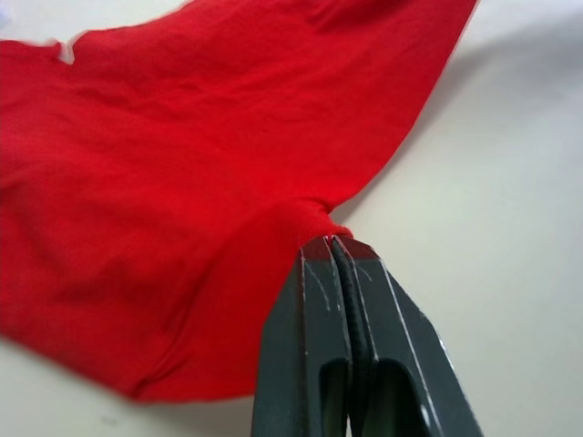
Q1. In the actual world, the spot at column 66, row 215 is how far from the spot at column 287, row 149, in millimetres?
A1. 147 millimetres

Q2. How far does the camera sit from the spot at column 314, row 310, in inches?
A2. 2.5 inches

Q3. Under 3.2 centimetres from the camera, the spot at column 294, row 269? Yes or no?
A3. no

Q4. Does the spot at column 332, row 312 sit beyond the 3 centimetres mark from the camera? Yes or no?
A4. yes

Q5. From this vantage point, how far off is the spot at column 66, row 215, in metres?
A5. 0.220 metres

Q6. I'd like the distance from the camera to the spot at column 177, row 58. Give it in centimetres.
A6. 30.4 centimetres

